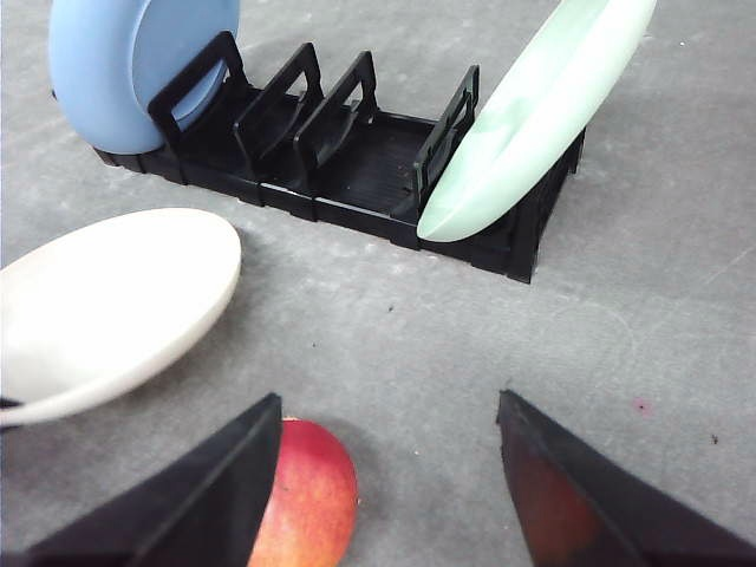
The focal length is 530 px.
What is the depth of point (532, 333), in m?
0.330
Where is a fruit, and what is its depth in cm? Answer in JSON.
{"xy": [311, 513], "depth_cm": 23.0}
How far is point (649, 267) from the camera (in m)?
0.344
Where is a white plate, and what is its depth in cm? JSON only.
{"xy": [106, 304], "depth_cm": 38.4}
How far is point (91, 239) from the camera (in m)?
0.400
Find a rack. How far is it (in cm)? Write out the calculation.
Position in the image: (315, 156)
Opposite edges: (320, 220), (368, 52)
Size in the image = sqrt((368 - 320)**2 + (220 - 52)**2) = 175 px
Physical size ~ 13.0 cm
Distance = focal length * physical size / size in the image = 530 * 13.0 / 175 = 39.4 cm
